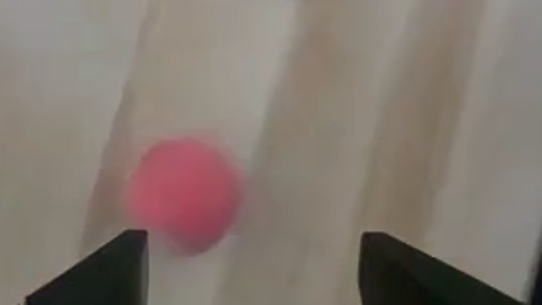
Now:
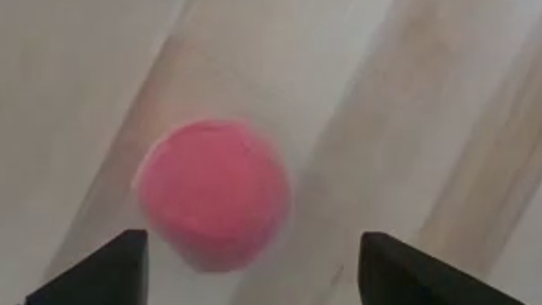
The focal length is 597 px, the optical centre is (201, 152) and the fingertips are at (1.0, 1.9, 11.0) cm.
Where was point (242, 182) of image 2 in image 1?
[200, 175]
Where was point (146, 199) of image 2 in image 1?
[132, 207]
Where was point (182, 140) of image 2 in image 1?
[153, 157]
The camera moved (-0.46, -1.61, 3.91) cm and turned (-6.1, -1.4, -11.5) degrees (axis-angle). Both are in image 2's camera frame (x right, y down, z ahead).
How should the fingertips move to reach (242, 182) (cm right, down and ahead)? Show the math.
Same point in image 1: (200, 175)
Lens distortion: small
Corrected for the turn = (200, 175) rotated by (6.1, 1.4, 11.5) degrees = (216, 113)
Parallax in y = 113 - 182 = -69 px
Pixels from centre = 113 - 152 = -39 px
Depth = (focal length * move down - pixels from centre * move ahead) / parallax = (597 * (-1.61) - (-39) * 3.91) / (-69) = (-961.17 - (-152.49)) / (-69) = -808.68 / (-69) = 11.7 cm
Right of the camera = (x - centre x) * depth / focal length = (242 - 201) * 11.7 / 597 = 0.8 cm
Down from the camera = (y - centre y) * depth / focal length = (182 - 152) * 11.7 / 597 = 0.6 cm
From the fingertips = (right, down, depth) - fingertips = (0.8, 0.6, 11.7) - (1.0, 1.9, 11.0) = (-0.2, -1.3, 0.7) cm
Between the fingers? maybe
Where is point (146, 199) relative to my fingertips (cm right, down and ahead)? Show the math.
Same point in image 1: (132, 207)
Lens distortion: small
Corrected for the turn = (132, 207) rotated by (6.1, 1.4, 11.5) degrees = (144, 130)
Parallax in y = 130 - 199 = -69 px
Pixels from centre = 130 - 152 = -22 px
Depth = (focal length * move down - pixels from centre * move ahead) / parallax = (597 * (-1.61) - (-22) * 3.91) / (-69) = (-961.17 - (-86.02)) / (-69) = -875.15 / (-69) = 12.7 cm
Right of the camera = (x - centre x) * depth / focal length = (146 - 201) * 12.7 / 597 = -1.2 cm
Down from the camera = (y - centre y) * depth / focal length = (199 - 152) * 12.7 / 597 = 1.0 cm
From the fingertips = (right, down, depth) - fingertips = (-1.2, 1.0, 12.7) - (1.0, 1.9, 11.0) = (-2.2, -0.9, 1.7) cm
Between the fingers? no
